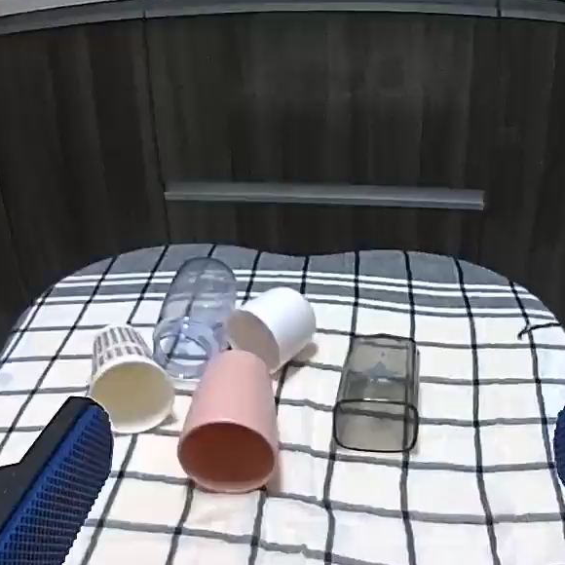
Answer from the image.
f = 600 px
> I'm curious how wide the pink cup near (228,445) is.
2.6 inches.
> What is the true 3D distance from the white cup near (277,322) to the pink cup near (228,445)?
5.1 inches.
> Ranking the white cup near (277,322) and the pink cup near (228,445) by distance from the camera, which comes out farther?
The white cup.
